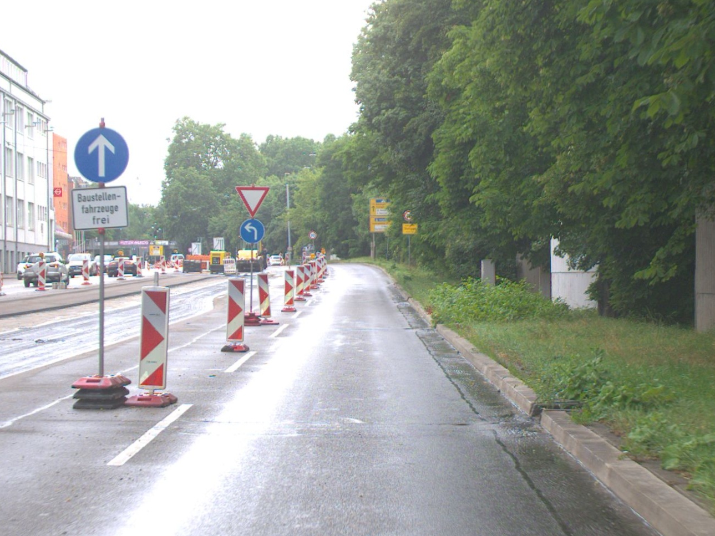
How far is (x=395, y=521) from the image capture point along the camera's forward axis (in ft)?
38.1

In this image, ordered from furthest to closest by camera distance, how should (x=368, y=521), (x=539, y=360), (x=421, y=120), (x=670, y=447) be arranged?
(x=421, y=120)
(x=539, y=360)
(x=670, y=447)
(x=368, y=521)

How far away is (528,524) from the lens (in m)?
11.4

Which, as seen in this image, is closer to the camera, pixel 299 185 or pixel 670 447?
pixel 670 447

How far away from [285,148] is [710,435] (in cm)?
3156

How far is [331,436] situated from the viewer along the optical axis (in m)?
17.1

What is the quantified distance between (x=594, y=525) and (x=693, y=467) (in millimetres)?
1677

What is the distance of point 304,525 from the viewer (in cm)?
1123

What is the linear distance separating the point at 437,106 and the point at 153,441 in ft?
176

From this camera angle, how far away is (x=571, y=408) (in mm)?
18273

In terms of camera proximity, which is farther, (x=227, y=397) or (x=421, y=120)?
(x=421, y=120)

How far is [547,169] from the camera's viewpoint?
44.6 meters

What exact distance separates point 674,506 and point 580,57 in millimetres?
17282

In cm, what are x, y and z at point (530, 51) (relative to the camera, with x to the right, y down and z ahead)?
(261, -324, 2865)

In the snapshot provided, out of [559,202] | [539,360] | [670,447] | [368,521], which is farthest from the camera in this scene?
[559,202]

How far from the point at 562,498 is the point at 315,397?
31.4 ft

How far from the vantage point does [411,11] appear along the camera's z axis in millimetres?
65440

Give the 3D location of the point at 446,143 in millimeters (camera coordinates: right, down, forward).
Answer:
(3250, -4544, 69640)

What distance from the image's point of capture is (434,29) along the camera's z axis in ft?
231

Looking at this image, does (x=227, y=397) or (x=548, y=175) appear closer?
(x=227, y=397)

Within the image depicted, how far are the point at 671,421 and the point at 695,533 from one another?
13.3 feet

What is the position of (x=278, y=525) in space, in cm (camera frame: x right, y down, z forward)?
(-47, 151, 1120)

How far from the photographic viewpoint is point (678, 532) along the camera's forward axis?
10.6 m
